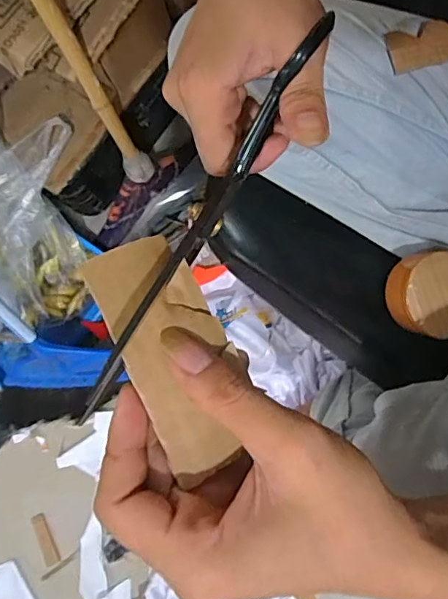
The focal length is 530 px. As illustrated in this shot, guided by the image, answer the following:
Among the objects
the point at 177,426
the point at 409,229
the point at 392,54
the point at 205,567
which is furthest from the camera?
the point at 409,229

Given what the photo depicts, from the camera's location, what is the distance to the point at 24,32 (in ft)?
2.115

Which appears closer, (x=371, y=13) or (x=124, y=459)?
(x=124, y=459)

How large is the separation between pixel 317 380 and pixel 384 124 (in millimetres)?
519

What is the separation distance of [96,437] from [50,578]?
22.4cm

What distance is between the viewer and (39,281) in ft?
3.010

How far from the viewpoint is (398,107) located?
0.426m

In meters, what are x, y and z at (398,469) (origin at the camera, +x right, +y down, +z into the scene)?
(0.112, 0.107, 0.336)

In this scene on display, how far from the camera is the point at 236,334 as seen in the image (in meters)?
0.859

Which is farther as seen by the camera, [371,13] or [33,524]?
[33,524]

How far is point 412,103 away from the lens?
423mm

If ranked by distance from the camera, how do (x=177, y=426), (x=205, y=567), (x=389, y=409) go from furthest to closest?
(x=389, y=409) → (x=177, y=426) → (x=205, y=567)

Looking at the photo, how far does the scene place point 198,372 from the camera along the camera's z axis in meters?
0.217

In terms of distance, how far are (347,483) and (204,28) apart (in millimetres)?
219

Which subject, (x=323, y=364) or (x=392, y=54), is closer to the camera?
(x=392, y=54)

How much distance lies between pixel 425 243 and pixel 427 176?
0.073 m

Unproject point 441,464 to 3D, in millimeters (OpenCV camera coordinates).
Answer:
(139, 103, 331)

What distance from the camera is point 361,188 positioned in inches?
18.57

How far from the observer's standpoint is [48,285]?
3.060 feet

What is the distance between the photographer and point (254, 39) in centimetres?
24.9

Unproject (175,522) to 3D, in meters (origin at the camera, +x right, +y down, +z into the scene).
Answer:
(-0.016, 0.080, 0.204)

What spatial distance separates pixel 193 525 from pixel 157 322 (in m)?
0.079

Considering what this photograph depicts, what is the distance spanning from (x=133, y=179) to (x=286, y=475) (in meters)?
0.734
